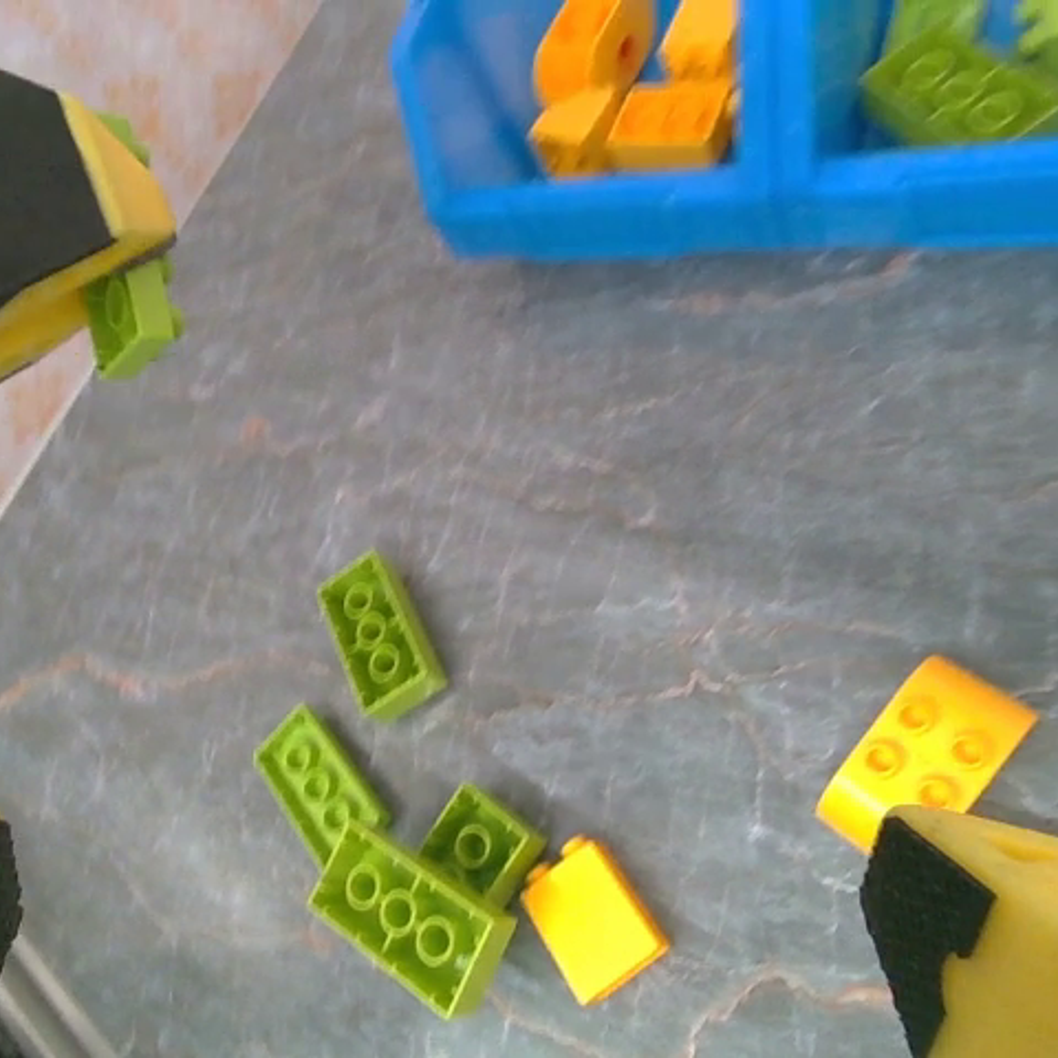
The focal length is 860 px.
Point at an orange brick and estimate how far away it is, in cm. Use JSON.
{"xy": [594, 926], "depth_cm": 27.5}
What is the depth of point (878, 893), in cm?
9.1
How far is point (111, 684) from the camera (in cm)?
44.4
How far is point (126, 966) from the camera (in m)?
0.372
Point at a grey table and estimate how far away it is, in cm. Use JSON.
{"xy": [715, 508], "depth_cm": 32.8}
